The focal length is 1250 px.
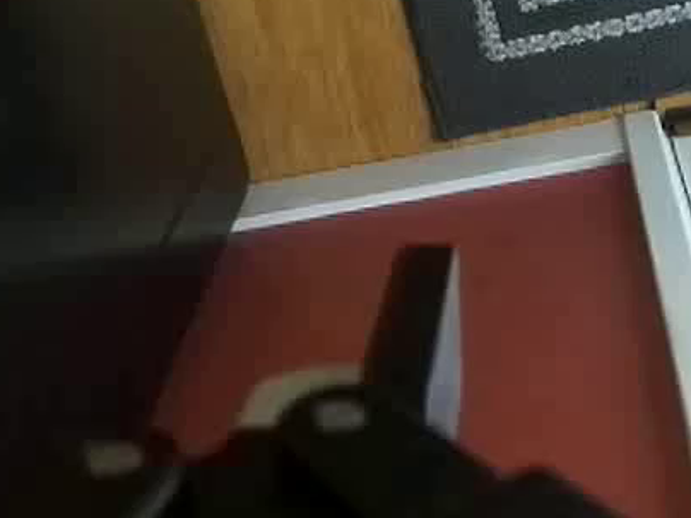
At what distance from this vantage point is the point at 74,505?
109 millimetres

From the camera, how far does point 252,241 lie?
1.39 meters

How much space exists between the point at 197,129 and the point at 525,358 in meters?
0.48

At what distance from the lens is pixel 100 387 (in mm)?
1027

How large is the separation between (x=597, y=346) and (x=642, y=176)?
29.3 centimetres

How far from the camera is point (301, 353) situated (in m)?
1.15

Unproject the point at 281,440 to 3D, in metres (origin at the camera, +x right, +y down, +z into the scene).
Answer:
(-0.005, 0.016, 0.118)

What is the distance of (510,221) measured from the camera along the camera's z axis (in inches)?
49.85

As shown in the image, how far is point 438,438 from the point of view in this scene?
0.11 meters

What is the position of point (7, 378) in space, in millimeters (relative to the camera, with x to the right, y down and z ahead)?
(-218, 77, 893)

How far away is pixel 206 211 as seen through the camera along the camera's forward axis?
132.6 centimetres

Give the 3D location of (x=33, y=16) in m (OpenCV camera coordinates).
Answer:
(-0.233, -0.187, 0.997)

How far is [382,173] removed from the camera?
1.44 metres

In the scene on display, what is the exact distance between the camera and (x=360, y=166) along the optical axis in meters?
1.48
